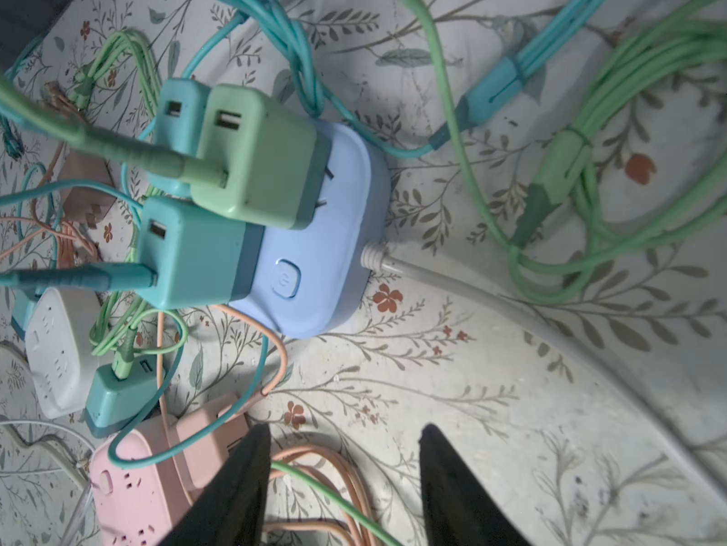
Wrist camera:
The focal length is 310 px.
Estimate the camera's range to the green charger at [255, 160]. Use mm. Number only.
98

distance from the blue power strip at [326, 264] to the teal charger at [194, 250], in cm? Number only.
5.4

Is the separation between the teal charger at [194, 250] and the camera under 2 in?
Nope

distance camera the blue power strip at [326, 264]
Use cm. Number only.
13.7

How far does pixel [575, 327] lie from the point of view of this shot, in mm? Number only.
125

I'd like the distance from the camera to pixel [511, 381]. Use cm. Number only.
13.5

